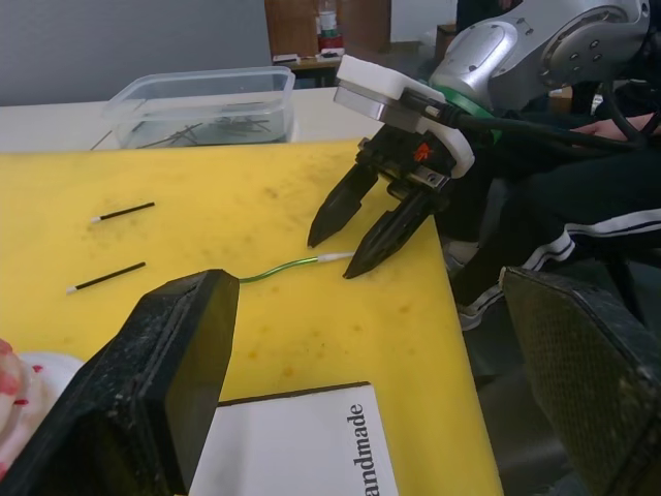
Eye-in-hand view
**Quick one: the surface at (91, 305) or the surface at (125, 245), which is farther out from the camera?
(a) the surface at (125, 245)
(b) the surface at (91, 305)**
(a) the surface at (125, 245)

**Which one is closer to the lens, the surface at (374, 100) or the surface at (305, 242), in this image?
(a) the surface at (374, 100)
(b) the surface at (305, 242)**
(a) the surface at (374, 100)

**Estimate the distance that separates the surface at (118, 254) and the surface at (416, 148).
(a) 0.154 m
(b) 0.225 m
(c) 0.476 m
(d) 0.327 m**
(b) 0.225 m

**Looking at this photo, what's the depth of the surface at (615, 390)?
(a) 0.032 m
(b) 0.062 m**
(b) 0.062 m

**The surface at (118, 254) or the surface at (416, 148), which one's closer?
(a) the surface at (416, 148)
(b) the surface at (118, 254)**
(a) the surface at (416, 148)

